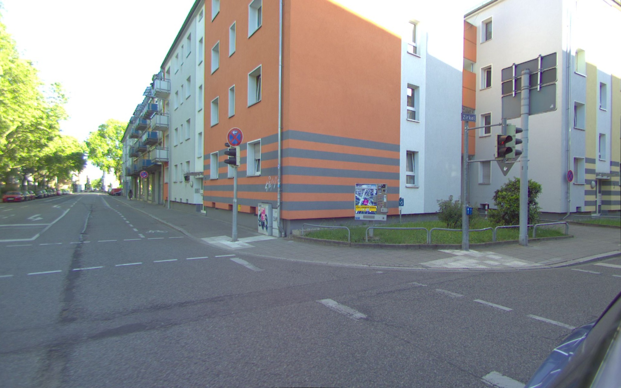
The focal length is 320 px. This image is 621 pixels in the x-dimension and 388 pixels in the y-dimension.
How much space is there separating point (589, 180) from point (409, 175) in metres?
10.7

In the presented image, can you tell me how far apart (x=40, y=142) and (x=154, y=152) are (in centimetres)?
3255

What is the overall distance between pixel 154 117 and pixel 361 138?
20.8 meters

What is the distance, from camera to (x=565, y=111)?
1571 cm

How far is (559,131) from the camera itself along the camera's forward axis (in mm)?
15871

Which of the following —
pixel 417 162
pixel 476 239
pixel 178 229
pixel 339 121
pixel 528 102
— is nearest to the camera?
pixel 476 239

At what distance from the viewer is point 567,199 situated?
15803 mm

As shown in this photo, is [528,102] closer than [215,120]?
Yes

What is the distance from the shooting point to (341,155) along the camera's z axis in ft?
38.1

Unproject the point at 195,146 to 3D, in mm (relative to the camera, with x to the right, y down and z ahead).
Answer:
(-7023, -2634, 20268)

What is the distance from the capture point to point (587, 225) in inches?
568

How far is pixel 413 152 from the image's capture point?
14.3m

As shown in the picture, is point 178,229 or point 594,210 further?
point 594,210

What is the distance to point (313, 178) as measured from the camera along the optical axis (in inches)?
431

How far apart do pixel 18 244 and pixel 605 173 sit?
26196 millimetres

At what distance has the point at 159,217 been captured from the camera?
59.1 ft

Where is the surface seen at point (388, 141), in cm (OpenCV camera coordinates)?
(333, -188, 1296)

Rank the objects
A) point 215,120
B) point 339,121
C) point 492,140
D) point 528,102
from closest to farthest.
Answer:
1. point 528,102
2. point 339,121
3. point 215,120
4. point 492,140

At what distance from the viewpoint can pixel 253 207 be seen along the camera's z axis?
512 inches

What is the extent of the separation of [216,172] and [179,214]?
3.87 metres

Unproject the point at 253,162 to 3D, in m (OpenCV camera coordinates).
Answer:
(-2.20, -1.10, 13.34)

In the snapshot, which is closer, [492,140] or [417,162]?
[417,162]

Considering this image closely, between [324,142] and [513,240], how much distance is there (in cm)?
650
